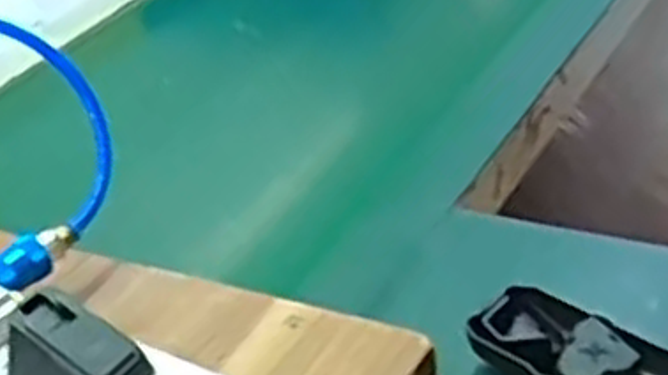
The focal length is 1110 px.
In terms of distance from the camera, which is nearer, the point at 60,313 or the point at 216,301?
the point at 60,313

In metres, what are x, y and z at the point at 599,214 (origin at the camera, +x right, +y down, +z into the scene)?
(0.344, 0.035, 1.432)

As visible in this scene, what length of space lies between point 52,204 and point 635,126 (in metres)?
0.72

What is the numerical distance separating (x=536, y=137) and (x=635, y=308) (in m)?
0.23

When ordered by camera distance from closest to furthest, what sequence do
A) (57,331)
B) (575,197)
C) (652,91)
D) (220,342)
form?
1. (57,331)
2. (220,342)
3. (652,91)
4. (575,197)

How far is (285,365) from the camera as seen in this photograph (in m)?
0.57

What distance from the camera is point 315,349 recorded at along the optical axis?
567 millimetres

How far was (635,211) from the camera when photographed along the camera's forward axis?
1.39 metres

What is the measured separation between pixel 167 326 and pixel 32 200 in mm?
328

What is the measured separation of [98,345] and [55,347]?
1.9 cm

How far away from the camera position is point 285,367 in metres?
0.57

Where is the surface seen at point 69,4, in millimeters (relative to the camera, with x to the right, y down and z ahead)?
(-259, -179, 1094)

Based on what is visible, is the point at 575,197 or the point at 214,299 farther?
the point at 575,197

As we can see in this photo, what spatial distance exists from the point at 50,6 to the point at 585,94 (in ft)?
2.08

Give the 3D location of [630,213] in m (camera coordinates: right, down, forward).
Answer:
(0.374, 0.032, 1.397)

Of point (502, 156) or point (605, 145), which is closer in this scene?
point (502, 156)

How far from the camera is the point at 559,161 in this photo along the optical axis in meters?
1.43

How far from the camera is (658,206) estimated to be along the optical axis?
136.3 centimetres

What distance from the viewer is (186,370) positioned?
1.733 ft

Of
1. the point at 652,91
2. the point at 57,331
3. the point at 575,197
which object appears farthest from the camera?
the point at 575,197

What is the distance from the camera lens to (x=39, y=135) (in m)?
0.92

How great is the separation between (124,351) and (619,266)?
27.7 centimetres

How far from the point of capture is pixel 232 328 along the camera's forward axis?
1.989ft
